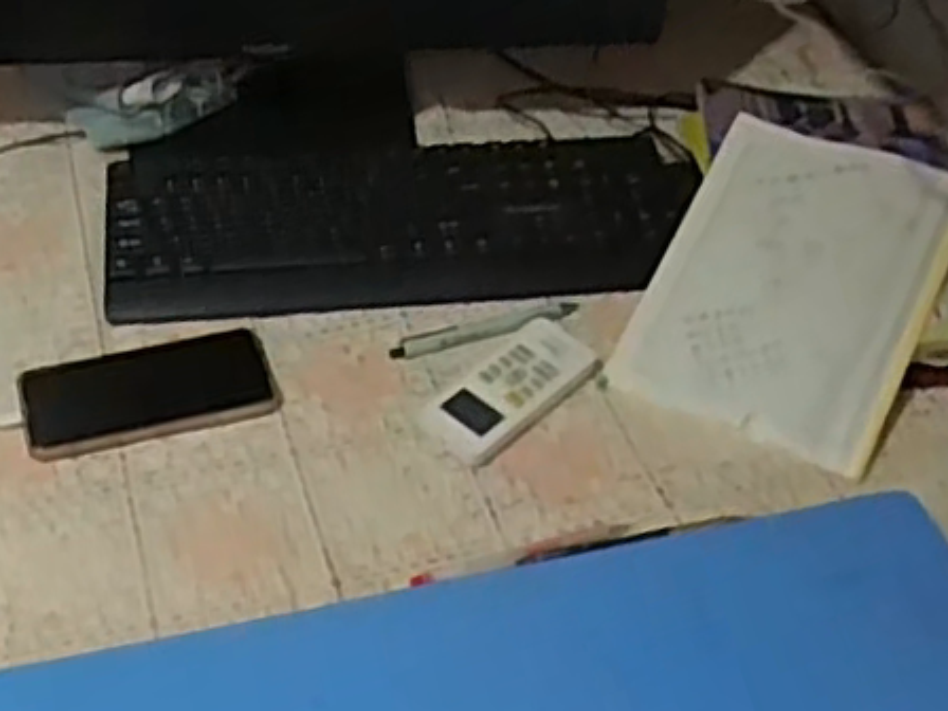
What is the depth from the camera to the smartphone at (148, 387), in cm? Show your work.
Edge pixels: (22, 420), (271, 370)
True size across the line of sight ≈ 17.0 cm
Size in pixels = √((271 - 22)² + (420 - 370)²) = 254 px
Focal length ≈ 1240 px
Distance = focal length · true size / size in pixels = 1240 · 17.0 / 254 = 83.0 cm
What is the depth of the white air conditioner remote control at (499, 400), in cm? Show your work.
Edge pixels: (443, 444), (575, 337)
True size across the line of sight ≈ 11.4 cm
Size in pixels = √((575 - 443)² + (444 - 337)²) = 170 px
Distance = focal length · true size / size in pixels = 1240 · 11.4 / 170 = 83.2 cm
